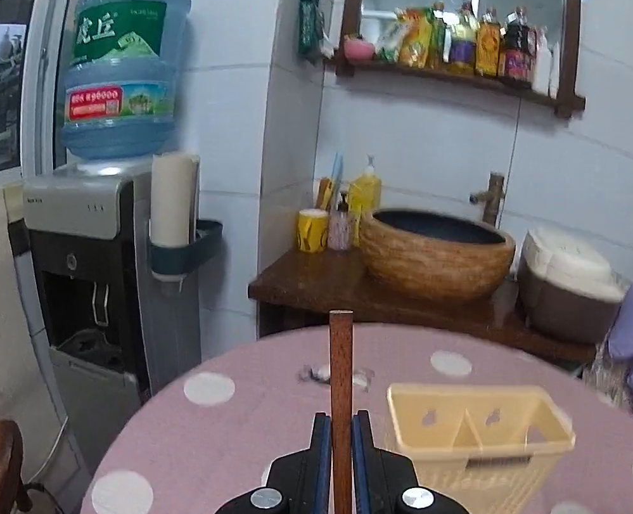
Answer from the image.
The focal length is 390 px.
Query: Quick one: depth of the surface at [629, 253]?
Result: 99.2 cm
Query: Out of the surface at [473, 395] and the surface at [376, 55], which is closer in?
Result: the surface at [473, 395]
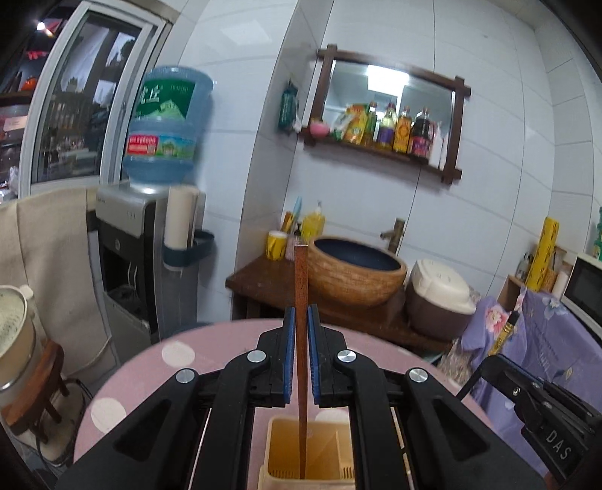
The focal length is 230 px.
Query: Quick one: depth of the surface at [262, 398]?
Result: 6.3 cm
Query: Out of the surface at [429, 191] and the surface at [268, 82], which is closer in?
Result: the surface at [268, 82]
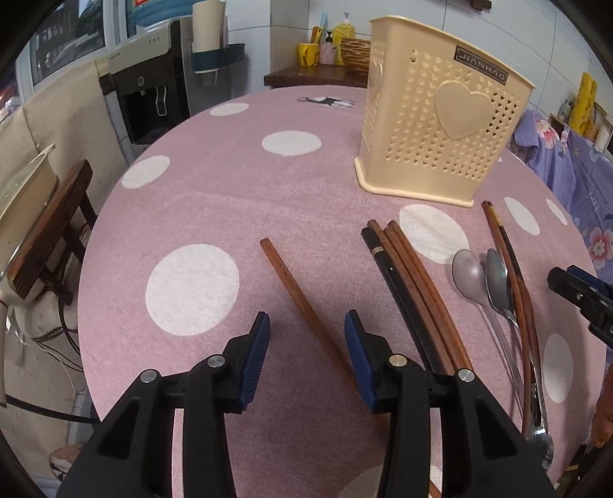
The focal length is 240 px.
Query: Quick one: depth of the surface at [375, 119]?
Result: 15.4 cm
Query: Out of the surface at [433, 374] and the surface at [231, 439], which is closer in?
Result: the surface at [433, 374]
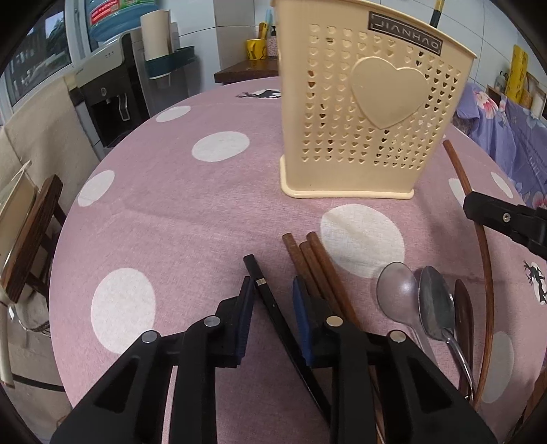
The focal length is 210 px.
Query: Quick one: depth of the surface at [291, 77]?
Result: 9.5 cm
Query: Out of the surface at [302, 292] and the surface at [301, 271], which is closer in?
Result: the surface at [302, 292]
